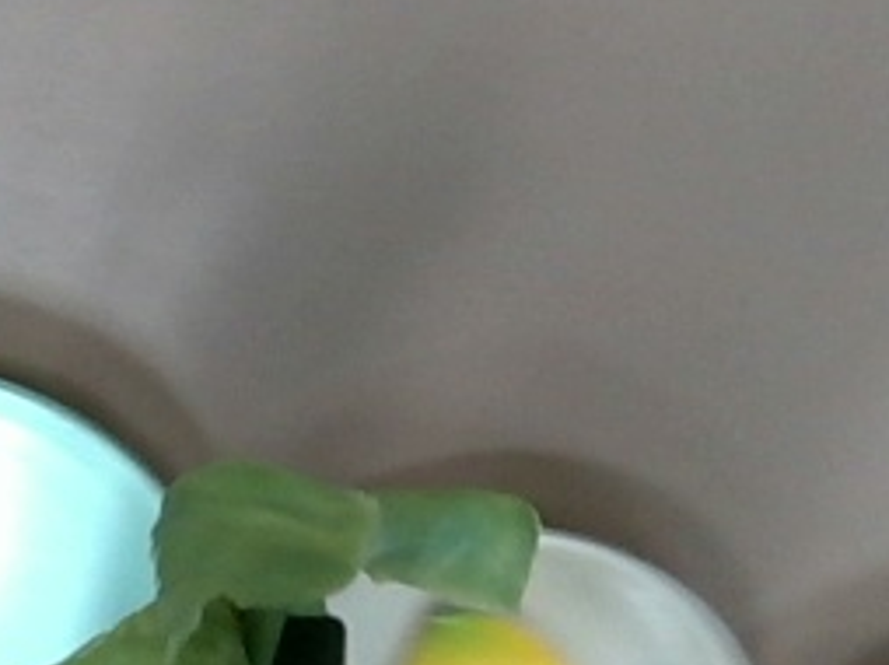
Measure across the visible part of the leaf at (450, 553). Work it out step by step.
Real size: about 1.5 cm
Edges: (443, 598), (461, 491)
Size in pixels = sqrt((461 - 443)^2 + (598 - 491)^2) = 109 px
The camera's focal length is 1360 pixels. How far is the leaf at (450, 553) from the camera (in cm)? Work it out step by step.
Distance = focal length * real size / size in pixels = 1360 * 1.5 / 109 = 18.7 cm
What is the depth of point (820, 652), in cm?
45.1
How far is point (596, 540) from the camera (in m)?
0.425
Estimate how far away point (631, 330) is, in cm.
40.3
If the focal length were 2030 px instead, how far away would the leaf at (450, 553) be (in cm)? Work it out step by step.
Distance = focal length * real size / size in pixels = 2030 * 1.5 / 109 = 27.9 cm
